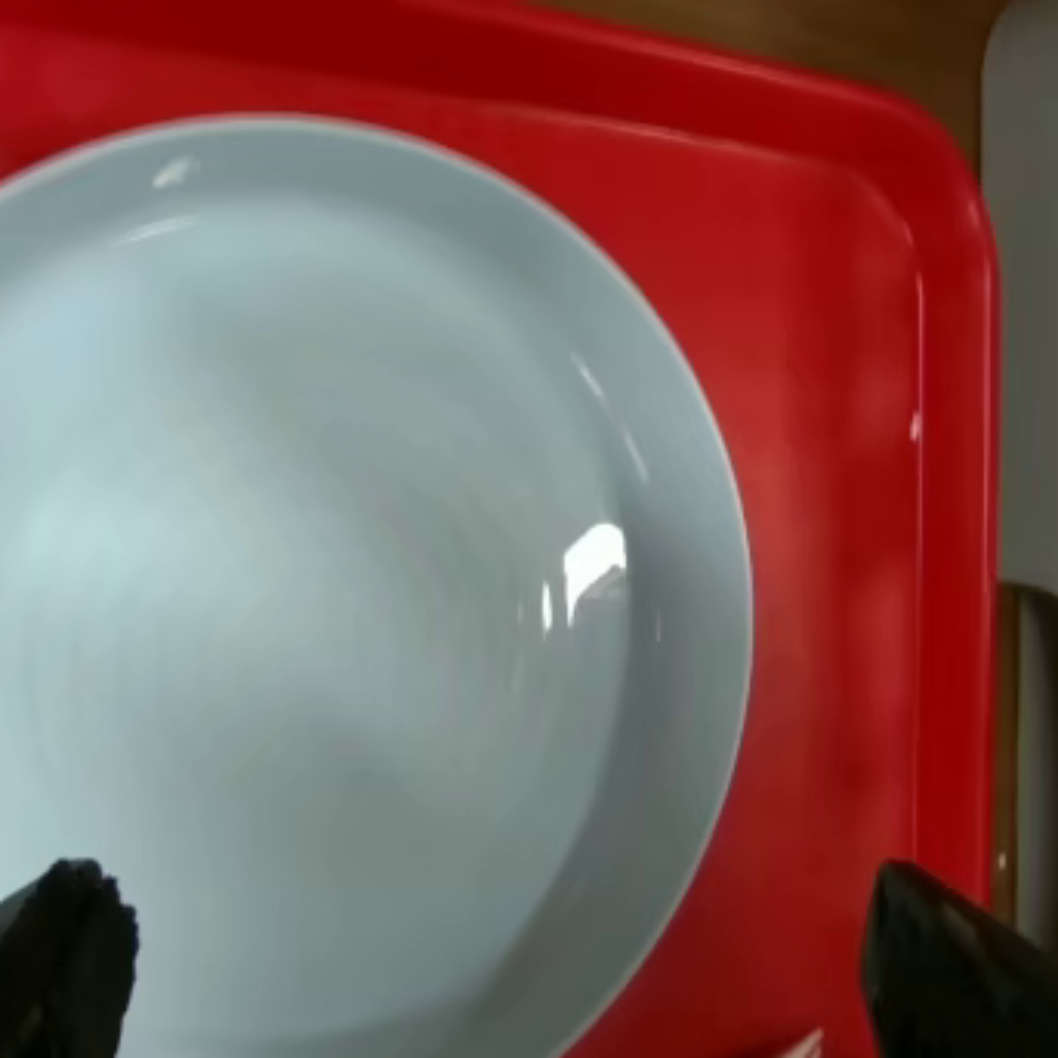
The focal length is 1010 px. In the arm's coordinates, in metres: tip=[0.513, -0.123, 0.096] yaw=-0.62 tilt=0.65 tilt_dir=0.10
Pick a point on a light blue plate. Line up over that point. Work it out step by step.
Light blue plate: at (232, 566)
Spot straight below the gripper: (219, 721)
Error right in the image ~ 0.002 m
Error up in the image ~ 0.028 m
Image right, in the arm's axes = (cos(yaw), sin(yaw)) = (cos(-0.62), sin(-0.62)) = (0.814, -0.581)
Image up, in the arm's axes = (-sin(yaw), cos(yaw)) = (0.581, 0.814)
Move = error right * image right + error up * image up = 0.002 * (0.814, -0.581) + 0.028 * (0.581, 0.814) = (0.018, 0.022) m
Target = tip + move = (0.513, -0.123) + (0.018, 0.022) = (0.531, -0.101) m
Distance to move = sqrt(0.018**2 + 0.022**2) = 0.028 m
Already lined up (within 0.02 m)? 0.028 >= 0.02, so no
